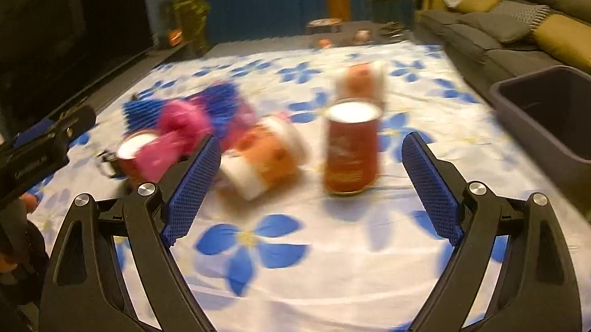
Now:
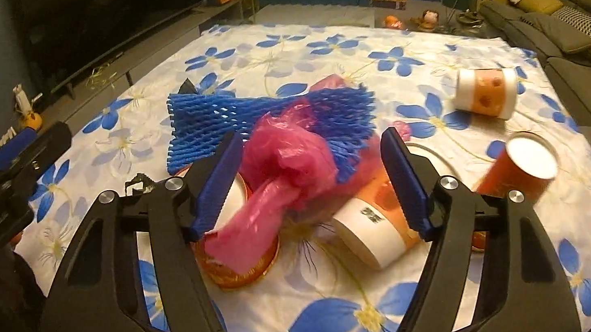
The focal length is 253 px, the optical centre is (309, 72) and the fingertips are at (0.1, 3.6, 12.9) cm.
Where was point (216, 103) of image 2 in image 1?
[153, 103]
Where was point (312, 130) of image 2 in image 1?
[201, 111]
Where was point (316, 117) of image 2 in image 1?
[203, 104]
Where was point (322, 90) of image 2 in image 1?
[211, 87]
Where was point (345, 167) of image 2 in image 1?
[219, 130]
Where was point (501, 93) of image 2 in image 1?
[369, 80]
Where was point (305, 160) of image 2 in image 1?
[185, 117]
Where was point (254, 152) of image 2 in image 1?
[161, 120]
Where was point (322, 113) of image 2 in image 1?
[209, 101]
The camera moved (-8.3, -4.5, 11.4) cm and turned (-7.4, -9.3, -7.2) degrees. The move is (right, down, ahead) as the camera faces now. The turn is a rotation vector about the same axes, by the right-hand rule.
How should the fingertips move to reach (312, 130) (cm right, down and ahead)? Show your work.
Match in image 1: (201, 111)
Lens distortion: too large to triangulate
Depth by eye ≈ 17.2 cm
Right of the camera = (x - centre x) · depth / focal length = (312 - 309) · 17.2 / 253 = 0.2 cm
Down from the camera = (y - centre y) · depth / focal length = (130 - 72) · 17.2 / 253 = 3.9 cm
Offset = (right, down, depth) - fingertips = (0.2, 3.9, 17.2) - (0.1, 3.6, 12.9) = (0.1, 0.3, 4.3) cm
Is that point where the fingertips would close? no
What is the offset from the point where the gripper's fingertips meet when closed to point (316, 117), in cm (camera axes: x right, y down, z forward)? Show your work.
Match in image 1: (203, 104)
Lens distortion: too large to triangulate
Depth by eye ≈ 17.8 cm
Right of the camera = (x - centre x) · depth / focal length = (316 - 309) · 17.8 / 253 = 0.5 cm
Down from the camera = (y - centre y) · depth / focal length = (117 - 72) · 17.8 / 253 = 3.2 cm
Offset = (right, down, depth) - fingertips = (0.5, 3.2, 17.8) - (0.1, 3.6, 12.9) = (0.4, -0.4, 4.9) cm
Is that point where the fingertips would close? no
